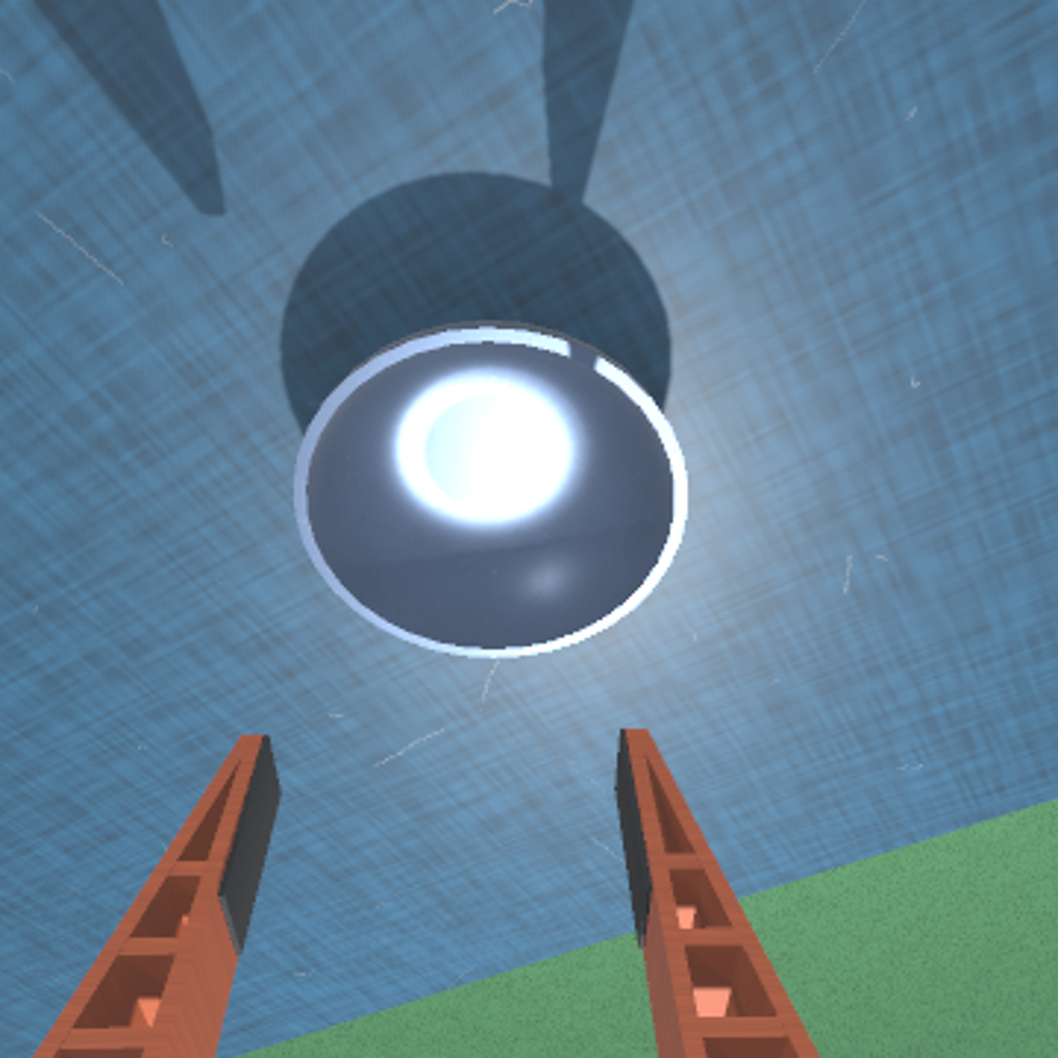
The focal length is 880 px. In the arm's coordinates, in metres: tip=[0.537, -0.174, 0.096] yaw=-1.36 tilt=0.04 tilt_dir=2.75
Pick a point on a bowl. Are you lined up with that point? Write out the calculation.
Bowl: at (492, 489)
Going straight down, the gripper lands at: (468, 475)
Error right in the image ≈ 0.006 m
Error up in the image ≈ -0.004 m
Image right, in the arm's axes = (cos(yaw), sin(yaw)) = (cos(-1.36), sin(-1.36)) = (0.209, -0.978)
Image up, in the arm's axes = (-sin(yaw), cos(yaw)) = (0.978, 0.209)
Move = error right × image right + error up × image up = 0.006 × (0.209, -0.978) + (-0.004) × (0.978, 0.209) = (-0.003, -0.007) m
Target = tip + move = (0.537, -0.174) + (-0.003, -0.007) = (0.534, -0.181) m
Distance to move = √((-0.003)² + (-0.007)²) = 0.008 m
Lined up (within 0.02 m)? 0.008 < 0.02, so yes
